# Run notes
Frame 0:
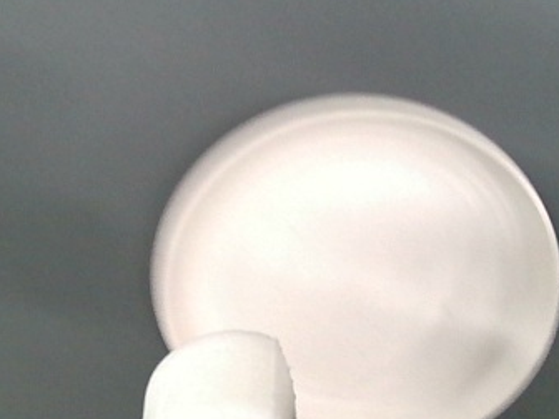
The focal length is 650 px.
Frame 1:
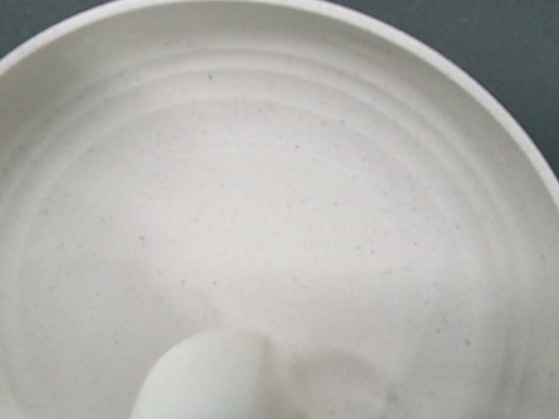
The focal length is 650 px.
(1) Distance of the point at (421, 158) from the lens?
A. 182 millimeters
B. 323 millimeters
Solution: A
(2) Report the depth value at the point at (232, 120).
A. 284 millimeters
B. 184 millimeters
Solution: B
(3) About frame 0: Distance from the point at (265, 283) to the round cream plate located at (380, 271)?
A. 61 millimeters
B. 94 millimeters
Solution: A
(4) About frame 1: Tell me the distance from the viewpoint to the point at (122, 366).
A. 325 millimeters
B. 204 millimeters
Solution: B
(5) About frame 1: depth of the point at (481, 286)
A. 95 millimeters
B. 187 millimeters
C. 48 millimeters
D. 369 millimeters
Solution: B
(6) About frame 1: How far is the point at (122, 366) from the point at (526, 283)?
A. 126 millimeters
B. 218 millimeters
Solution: A
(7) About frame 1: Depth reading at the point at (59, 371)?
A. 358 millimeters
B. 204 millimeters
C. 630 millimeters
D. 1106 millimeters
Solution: B
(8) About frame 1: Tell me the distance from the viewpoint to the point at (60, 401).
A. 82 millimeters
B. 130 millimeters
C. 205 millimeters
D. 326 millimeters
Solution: C
